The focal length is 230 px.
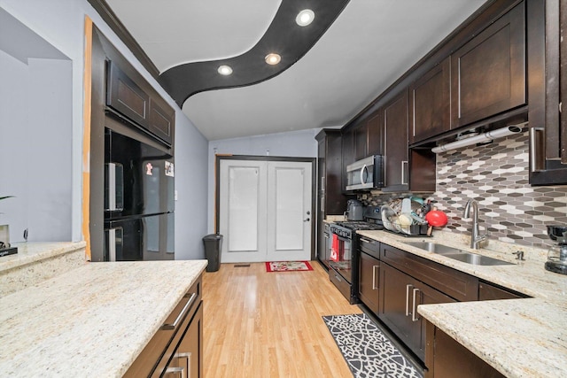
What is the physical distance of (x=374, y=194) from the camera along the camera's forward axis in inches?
138

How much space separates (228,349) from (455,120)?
98.3 inches

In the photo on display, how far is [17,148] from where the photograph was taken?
3.49 feet

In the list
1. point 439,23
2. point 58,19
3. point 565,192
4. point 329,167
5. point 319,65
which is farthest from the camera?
point 329,167

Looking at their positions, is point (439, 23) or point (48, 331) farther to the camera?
point (439, 23)

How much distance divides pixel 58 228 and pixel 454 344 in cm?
174

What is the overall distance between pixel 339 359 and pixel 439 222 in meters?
1.46

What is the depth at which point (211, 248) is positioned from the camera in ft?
12.3

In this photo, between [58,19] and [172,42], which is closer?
[58,19]

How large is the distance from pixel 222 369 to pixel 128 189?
145 cm

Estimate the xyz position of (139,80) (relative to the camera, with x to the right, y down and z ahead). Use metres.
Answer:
(-1.11, -0.84, 1.75)

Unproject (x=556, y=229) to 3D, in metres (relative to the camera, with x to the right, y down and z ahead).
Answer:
(1.42, 0.21, 1.18)

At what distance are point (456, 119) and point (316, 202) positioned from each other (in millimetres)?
2972

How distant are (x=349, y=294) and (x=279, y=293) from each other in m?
0.88

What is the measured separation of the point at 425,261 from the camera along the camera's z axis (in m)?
1.63

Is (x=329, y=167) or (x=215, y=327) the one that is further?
(x=329, y=167)

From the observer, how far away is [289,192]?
4.47 m

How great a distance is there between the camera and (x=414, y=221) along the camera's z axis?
223 centimetres

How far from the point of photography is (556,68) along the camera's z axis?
0.58 meters

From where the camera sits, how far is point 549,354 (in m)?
0.56

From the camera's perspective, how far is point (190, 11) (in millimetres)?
1409

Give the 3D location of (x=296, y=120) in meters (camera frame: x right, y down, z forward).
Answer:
(0.21, -1.11, 3.70)

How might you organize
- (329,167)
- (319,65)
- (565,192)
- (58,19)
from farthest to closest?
(329,167)
(319,65)
(565,192)
(58,19)
